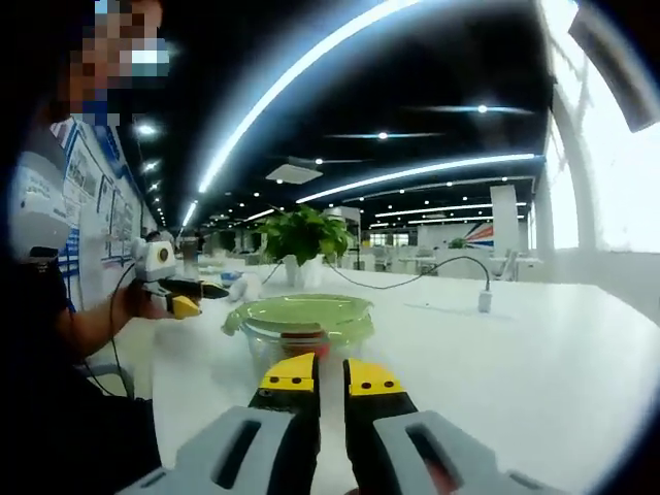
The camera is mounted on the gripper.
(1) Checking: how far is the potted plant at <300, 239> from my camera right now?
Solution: 76 centimetres
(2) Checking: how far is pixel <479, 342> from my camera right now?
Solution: 28 centimetres
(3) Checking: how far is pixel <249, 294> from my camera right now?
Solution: 58 centimetres
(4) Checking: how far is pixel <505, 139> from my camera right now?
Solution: 272 centimetres
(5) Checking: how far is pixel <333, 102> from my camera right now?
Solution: 256 centimetres
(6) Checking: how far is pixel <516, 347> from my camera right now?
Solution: 24 centimetres
